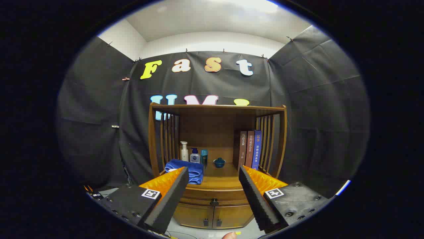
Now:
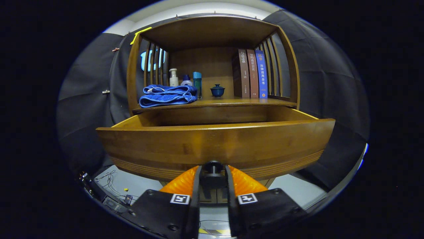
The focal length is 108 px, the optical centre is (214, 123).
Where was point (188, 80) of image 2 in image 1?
[196, 153]
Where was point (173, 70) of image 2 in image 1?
[184, 144]
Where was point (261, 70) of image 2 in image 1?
[256, 151]
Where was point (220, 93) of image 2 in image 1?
[221, 166]
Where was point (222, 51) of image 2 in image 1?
[227, 122]
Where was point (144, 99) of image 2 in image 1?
hidden
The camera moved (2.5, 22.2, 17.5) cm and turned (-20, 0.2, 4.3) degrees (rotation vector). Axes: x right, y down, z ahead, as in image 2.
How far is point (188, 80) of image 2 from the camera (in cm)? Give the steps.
Same point in image 1: (196, 153)
Lens distortion: too large to triangulate
Depth ≈ 47.1 cm
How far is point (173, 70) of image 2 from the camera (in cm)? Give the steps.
Same point in image 1: (184, 144)
Lens distortion: too large to triangulate
Depth ≈ 43.0 cm
